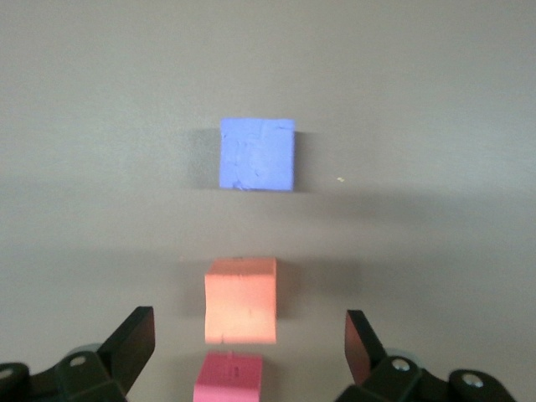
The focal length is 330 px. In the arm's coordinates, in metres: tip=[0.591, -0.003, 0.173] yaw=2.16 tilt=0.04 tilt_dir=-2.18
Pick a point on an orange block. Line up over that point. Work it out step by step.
Orange block: at (239, 284)
Where the gripper would land: (263, 255)
Gap right in the picture ≈ -0.020 m
Gap up in the picture ≈ -0.013 m
Picture right, in the arm's axes = (cos(yaw), sin(yaw)) = (cos(2.16), sin(2.16)) = (-0.556, 0.831)
Picture up, in the arm's axes = (-sin(yaw), cos(yaw)) = (-0.831, -0.556)
Move = gap right × picture right + gap up × picture up = -0.020 × (-0.556, 0.831) + (-0.013) × (-0.831, -0.556) = (0.022, -0.009) m
Goal = tip + move = (0.591, -0.003) + (0.022, -0.009) = (0.613, -0.012) m
Length of the move = √(0.022² + (-0.009)²) = 0.024 m
Lined up to begin with (within 0.02 m)? 0.024 ≥ 0.02, so no
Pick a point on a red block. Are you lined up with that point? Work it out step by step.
Red block: at (229, 377)
Where the gripper would land: (263, 255)
Gap right in the picture ≈ -0.033 m
Gap up in the picture ≈ -0.112 m
Picture right, in the arm's axes = (cos(yaw), sin(yaw)) = (cos(2.16), sin(2.16)) = (-0.556, 0.831)
Picture up, in the arm's axes = (-sin(yaw), cos(yaw)) = (-0.831, -0.556)
Move = gap right × picture right + gap up × picture up = -0.033 × (-0.556, 0.831) + (-0.112) × (-0.831, -0.556) = (0.111, 0.035) m
Goal = tip + move = (0.591, -0.003) + (0.111, 0.035) = (0.702, 0.032) m
Length of the move = √(0.111² + 0.035²) = 0.116 m
Lined up (within 0.02 m)? 0.116 ≥ 0.02, so no
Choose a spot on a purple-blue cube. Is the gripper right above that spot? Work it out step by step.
Purple-blue cube: at (257, 146)
Where the gripper would land: (263, 255)
Gap right in the picture ≈ -0.001 m
Gap up in the picture ≈ 0.105 m
Picture right, in the arm's axes = (cos(yaw), sin(yaw)) = (cos(2.16), sin(2.16)) = (-0.556, 0.831)
Picture up, in the arm's axes = (-sin(yaw), cos(yaw)) = (-0.831, -0.556)
Move = gap right × picture right + gap up × picture up = -0.001 × (-0.556, 0.831) + 0.105 × (-0.831, -0.556) = (-0.087, -0.059) m
Goal = tip + move = (0.591, -0.003) + (-0.087, -0.059) = (0.504, -0.062) m
Length of the move = √((-0.087)² + (-0.059)²) = 0.105 m
Lined up (within 0.02 m)? 0.105 ≥ 0.02, so no
